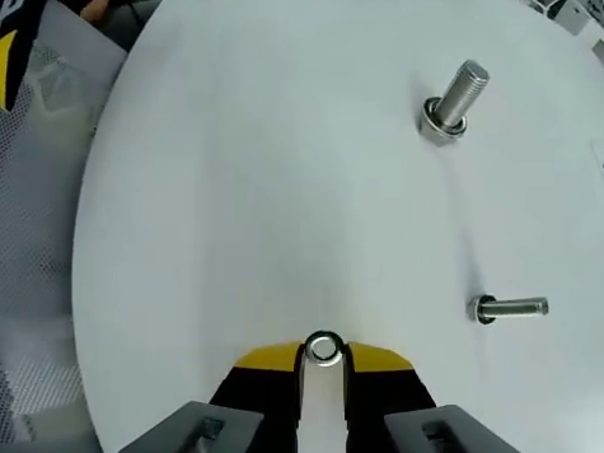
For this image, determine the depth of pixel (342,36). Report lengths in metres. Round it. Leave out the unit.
0.21
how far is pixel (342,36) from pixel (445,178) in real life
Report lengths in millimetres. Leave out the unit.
165
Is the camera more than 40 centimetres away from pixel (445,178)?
no
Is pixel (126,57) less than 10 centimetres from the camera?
no
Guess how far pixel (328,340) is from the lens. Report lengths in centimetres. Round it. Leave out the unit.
12
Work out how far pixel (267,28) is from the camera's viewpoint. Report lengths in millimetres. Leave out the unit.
213
